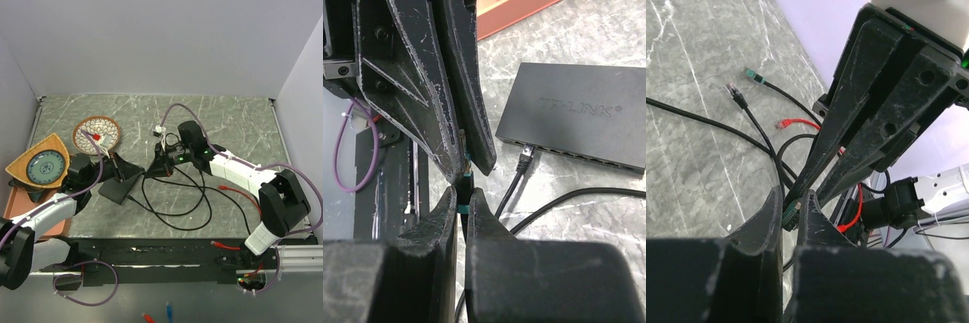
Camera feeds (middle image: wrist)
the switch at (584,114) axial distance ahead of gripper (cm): 13.1
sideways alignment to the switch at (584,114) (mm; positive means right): 118
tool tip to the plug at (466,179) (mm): 21
